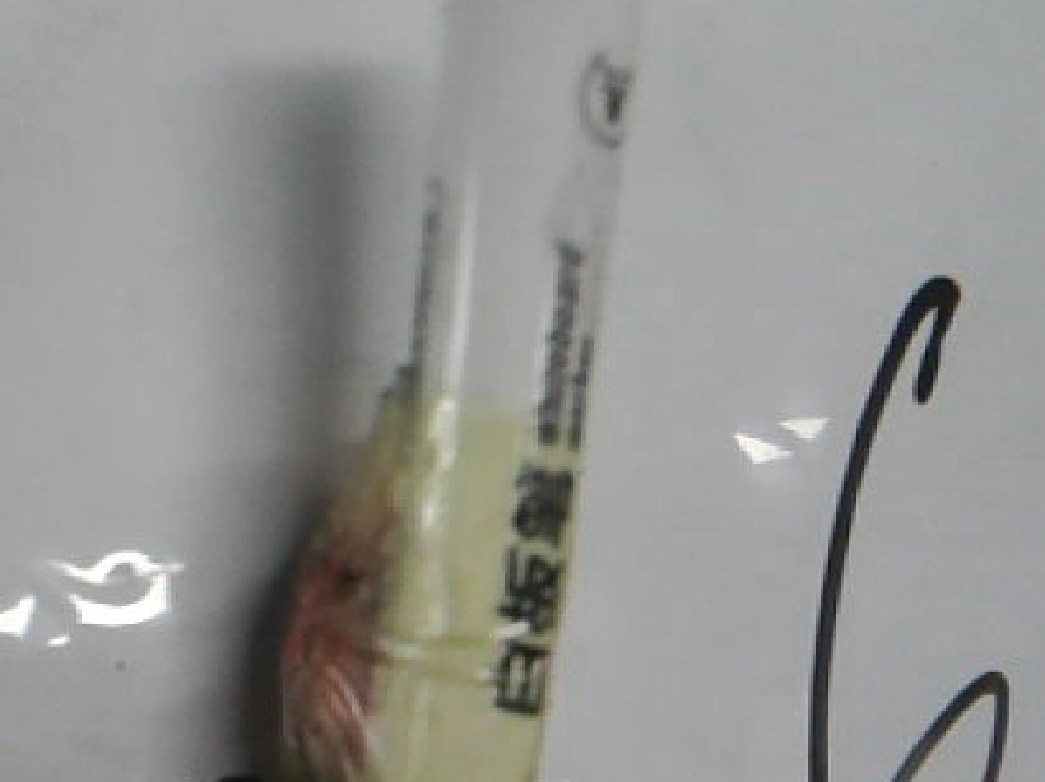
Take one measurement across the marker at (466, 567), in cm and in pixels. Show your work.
Physical span: about 2.1 cm
Opposite edges: (311, 543), (568, 584)
Apparent span = sqrt((568 - 311)^2 + (584 - 543)^2) = 260 px
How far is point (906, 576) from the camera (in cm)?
15.3
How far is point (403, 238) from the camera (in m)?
0.118
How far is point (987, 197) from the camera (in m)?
0.149
